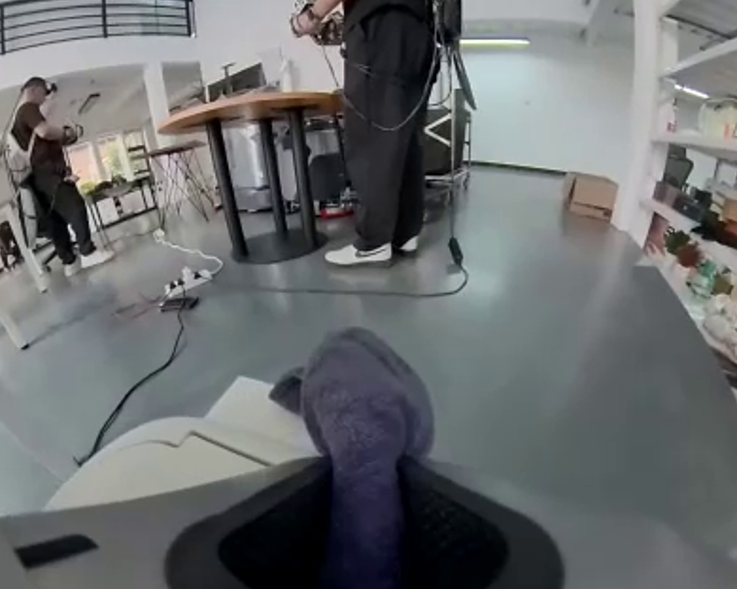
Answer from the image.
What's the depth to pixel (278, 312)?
Close to 100 centimeters.
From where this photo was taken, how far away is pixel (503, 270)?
Roughly 119 centimeters.
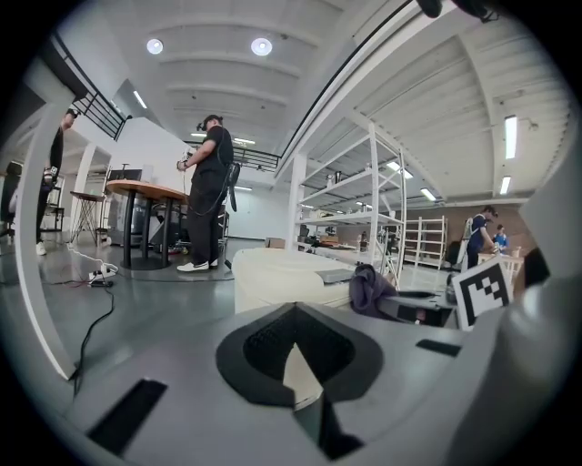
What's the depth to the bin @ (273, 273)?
Close to 17 centimeters.
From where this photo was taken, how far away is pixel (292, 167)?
Roughly 376 centimeters.
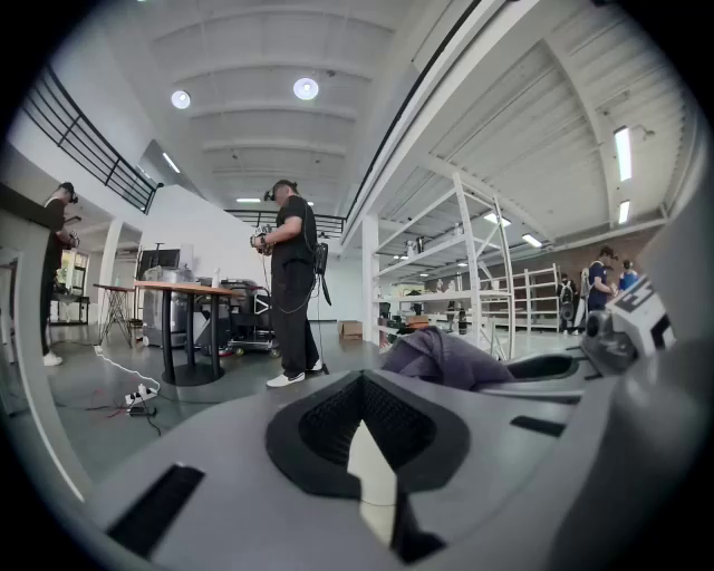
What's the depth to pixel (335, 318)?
Close to 603 centimeters.
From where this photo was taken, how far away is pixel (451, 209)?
Roughly 144 centimeters.
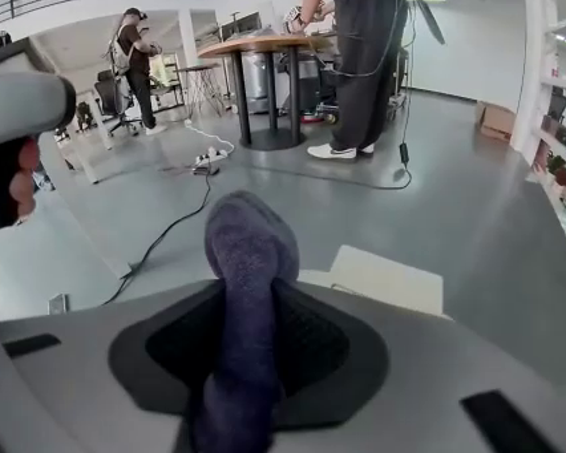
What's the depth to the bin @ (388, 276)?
Close to 18 centimeters.
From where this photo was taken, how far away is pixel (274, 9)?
Roughly 226 centimeters.
